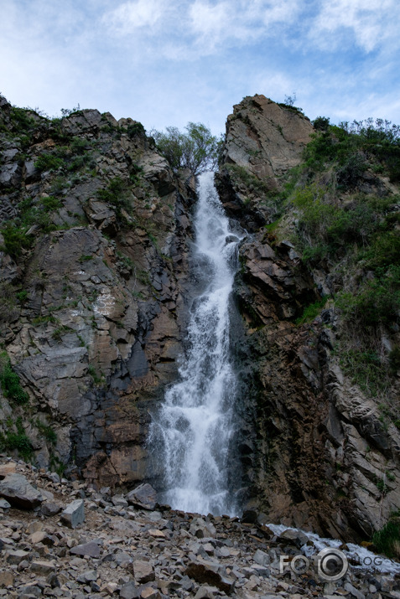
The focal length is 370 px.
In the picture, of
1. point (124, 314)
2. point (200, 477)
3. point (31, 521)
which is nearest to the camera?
point (31, 521)

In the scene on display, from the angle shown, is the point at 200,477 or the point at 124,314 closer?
the point at 200,477

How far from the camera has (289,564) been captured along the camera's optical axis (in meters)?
9.24

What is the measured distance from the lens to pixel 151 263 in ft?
71.0

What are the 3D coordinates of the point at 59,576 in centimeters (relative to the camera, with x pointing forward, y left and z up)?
(574, 219, -432)

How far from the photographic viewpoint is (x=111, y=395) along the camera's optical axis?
50.3ft

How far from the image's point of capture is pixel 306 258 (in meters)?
17.5

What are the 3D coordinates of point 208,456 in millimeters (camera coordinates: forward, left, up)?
(15070, -343, -6408)

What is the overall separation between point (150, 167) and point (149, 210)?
4.22 m

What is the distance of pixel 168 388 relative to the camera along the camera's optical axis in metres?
17.2

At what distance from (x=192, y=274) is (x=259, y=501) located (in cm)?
1392

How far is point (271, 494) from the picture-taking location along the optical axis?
13.6 metres

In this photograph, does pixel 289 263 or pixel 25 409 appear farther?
pixel 289 263

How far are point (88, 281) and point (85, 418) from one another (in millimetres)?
6536

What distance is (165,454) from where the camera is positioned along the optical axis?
14.9 meters

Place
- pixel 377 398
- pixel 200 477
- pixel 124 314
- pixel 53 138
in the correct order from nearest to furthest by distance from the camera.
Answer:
pixel 377 398, pixel 200 477, pixel 124 314, pixel 53 138

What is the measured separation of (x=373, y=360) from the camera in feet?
41.9

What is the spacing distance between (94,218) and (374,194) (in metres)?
14.6

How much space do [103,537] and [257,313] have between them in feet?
41.6

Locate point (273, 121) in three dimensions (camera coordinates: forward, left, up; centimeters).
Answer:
(3303, -661, 1592)

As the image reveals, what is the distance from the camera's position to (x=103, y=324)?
54.7 ft

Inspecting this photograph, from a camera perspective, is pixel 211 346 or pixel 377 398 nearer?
pixel 377 398

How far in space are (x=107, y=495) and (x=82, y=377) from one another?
15.1ft
